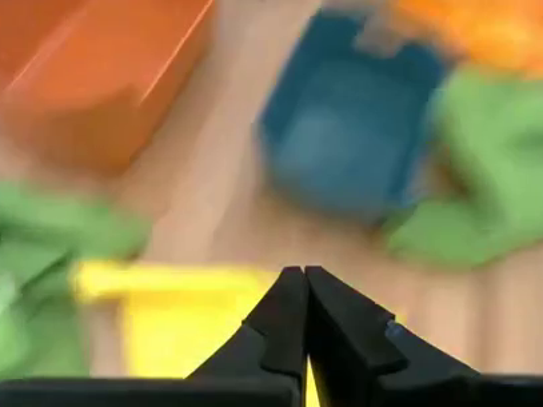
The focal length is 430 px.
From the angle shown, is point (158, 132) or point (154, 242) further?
point (158, 132)

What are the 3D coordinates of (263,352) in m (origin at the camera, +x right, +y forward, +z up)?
(-0.001, 0.064, -0.022)

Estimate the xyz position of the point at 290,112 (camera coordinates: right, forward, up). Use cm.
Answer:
(1.8, 42.1, 8.7)

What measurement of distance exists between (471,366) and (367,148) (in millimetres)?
218

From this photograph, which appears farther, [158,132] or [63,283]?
[158,132]

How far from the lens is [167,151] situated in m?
0.42

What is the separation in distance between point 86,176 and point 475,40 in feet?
1.49

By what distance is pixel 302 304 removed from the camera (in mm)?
82

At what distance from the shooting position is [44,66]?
445 millimetres

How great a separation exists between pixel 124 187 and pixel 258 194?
123mm

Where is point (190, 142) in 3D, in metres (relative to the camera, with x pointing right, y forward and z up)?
(-0.080, 0.426, 0.060)

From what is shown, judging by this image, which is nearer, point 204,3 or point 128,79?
point 128,79

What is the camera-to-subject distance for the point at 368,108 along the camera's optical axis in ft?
1.52

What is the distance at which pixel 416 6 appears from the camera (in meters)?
0.55

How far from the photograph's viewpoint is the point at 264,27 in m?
0.51

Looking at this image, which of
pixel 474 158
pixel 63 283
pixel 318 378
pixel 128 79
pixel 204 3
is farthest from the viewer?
pixel 204 3

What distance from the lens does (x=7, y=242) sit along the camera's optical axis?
1.176 ft

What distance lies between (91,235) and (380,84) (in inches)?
13.21

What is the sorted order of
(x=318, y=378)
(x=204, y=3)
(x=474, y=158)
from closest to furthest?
(x=318, y=378), (x=474, y=158), (x=204, y=3)

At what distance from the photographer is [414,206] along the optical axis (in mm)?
359

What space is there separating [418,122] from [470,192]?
9.9 centimetres

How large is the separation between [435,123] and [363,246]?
0.503 feet

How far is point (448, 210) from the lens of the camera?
39.7cm
